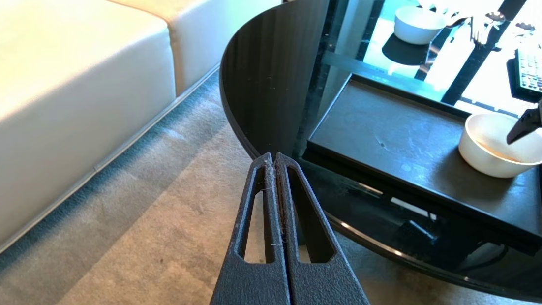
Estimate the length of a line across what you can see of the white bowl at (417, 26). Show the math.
Physical size ≈ 10.5 cm
Endpoints: (395, 22), (440, 30)
Size in the image = √((440 - 395)² + (30 - 22)²) = 46 px
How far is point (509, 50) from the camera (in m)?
0.803
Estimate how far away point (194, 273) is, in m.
0.849
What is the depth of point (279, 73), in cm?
67.6
